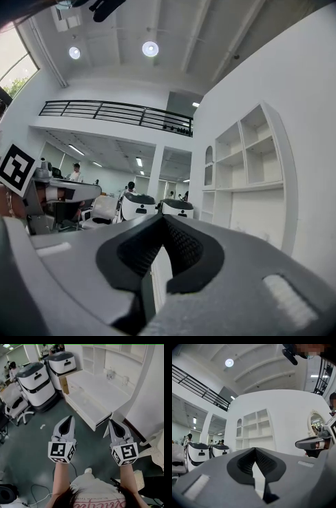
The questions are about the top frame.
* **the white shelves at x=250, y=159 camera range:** 0.73 m.
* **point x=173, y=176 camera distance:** 5.86 m.
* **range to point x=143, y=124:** 2.81 m.
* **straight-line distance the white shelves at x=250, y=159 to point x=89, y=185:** 0.99 m.
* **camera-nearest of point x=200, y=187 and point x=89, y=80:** Point x=200, y=187.
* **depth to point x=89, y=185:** 0.15 m.
